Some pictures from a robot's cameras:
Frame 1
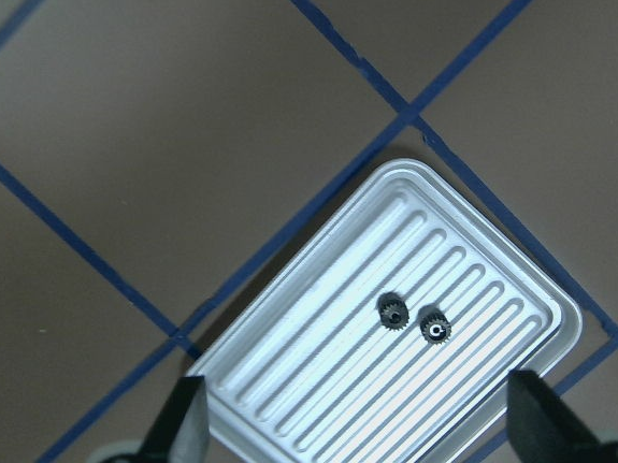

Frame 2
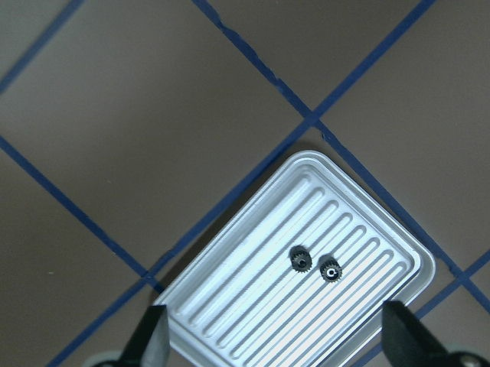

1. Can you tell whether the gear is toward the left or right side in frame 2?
Right.
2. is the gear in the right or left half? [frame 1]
Right.
